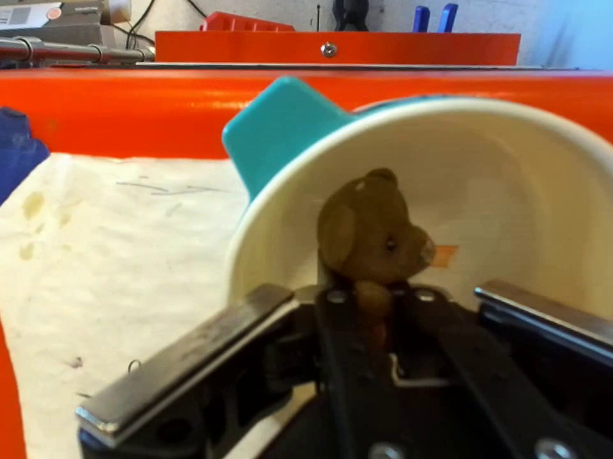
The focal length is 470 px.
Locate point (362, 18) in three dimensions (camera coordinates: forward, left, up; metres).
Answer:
(1.045, -0.122, 0.466)

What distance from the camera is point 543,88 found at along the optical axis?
0.585 feet

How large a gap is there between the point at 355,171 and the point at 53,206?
0.426 ft

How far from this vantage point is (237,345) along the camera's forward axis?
0.344 ft

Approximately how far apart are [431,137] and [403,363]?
0.238 feet

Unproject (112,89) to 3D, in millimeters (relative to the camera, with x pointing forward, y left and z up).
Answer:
(183, 78, 56)

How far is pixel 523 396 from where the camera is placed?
0.086 m

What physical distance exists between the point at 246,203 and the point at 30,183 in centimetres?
9.3

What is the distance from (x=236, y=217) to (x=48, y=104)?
8.8 centimetres

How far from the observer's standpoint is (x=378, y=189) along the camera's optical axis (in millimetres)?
143

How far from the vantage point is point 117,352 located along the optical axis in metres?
0.215

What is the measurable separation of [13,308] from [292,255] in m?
0.142

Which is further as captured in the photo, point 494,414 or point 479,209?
point 479,209

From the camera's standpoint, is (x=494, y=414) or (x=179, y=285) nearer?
(x=494, y=414)

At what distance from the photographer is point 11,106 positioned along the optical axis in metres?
0.184

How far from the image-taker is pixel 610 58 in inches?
30.57

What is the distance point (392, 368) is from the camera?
9.6cm

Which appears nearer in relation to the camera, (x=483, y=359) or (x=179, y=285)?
(x=483, y=359)

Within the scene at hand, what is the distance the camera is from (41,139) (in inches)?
7.33

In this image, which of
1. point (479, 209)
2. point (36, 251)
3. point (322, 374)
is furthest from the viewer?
point (36, 251)

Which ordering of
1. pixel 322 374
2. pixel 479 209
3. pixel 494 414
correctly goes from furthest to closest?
pixel 479 209 > pixel 322 374 > pixel 494 414

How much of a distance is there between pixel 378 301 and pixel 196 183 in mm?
94

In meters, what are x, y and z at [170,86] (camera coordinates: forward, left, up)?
(0.184, 0.055, 0.057)
